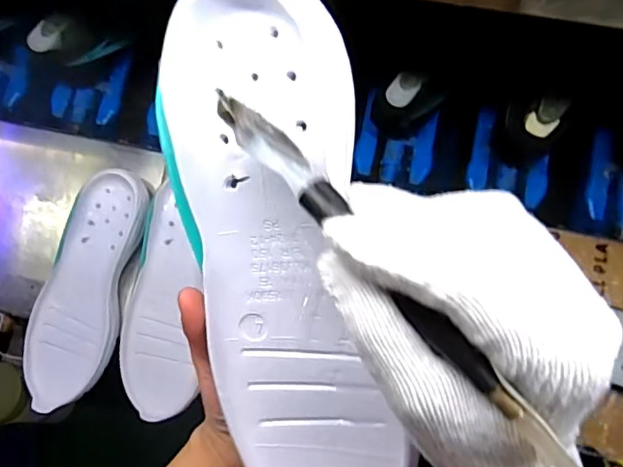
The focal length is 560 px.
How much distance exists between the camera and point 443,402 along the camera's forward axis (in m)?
0.197

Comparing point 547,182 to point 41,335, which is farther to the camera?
point 547,182

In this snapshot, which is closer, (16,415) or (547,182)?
(16,415)

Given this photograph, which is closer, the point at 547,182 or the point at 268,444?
the point at 268,444

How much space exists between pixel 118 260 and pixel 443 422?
19.65 inches

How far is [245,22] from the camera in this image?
25.9 cm

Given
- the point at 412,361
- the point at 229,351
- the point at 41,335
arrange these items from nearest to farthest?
the point at 412,361 < the point at 229,351 < the point at 41,335

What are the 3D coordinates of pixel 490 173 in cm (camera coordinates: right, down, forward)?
(21.4, -7.1, 69.2)

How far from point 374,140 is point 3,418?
0.551m

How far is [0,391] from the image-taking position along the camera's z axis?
0.618 metres

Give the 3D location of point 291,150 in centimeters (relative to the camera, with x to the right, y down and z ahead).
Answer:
(-0.9, -3.5, 23.8)

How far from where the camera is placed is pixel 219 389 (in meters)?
0.295

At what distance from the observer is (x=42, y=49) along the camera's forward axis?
635 mm

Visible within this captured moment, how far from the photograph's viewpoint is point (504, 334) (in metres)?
0.178

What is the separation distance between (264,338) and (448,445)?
121mm

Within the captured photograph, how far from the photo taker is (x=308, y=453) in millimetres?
299

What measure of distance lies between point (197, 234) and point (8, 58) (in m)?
0.625

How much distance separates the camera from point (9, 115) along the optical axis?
0.724m

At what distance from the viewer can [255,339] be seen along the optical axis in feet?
0.970

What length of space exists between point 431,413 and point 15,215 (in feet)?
2.039

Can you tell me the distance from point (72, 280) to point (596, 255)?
58.7cm

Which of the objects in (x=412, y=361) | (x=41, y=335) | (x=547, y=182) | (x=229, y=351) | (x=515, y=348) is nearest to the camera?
(x=515, y=348)

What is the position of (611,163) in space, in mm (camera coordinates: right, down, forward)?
(351, -80, 684)
